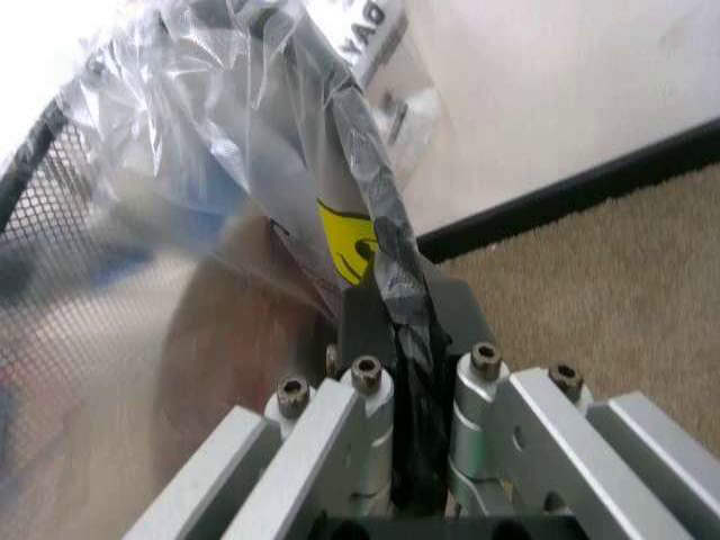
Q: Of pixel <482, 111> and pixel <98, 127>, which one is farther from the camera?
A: Pixel <482, 111>
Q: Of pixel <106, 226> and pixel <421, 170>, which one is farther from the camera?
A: Pixel <421, 170>
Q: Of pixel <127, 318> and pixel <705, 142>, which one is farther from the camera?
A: Pixel <705, 142>
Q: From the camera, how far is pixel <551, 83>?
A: 395 millimeters
